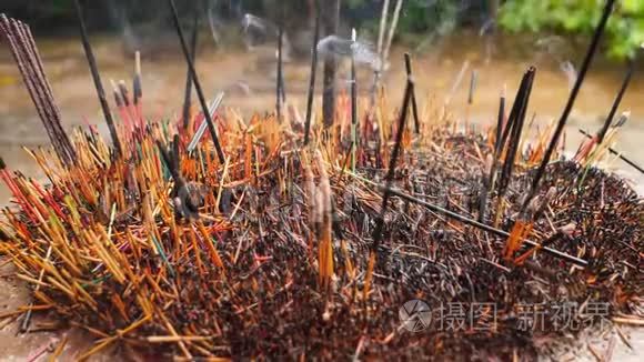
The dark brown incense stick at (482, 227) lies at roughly 81.2 cm from the camera.
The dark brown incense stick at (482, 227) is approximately 0.5 cm in width.
